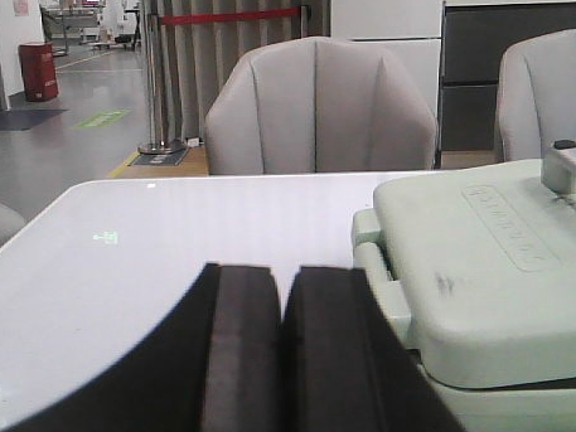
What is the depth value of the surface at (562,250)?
Roughly 39.4 centimeters from the viewpoint.
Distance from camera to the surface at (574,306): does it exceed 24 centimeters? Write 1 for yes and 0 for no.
1
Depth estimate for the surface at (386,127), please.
Maybe 131.2 centimeters.
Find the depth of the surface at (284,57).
I'd say 133.3 centimeters.
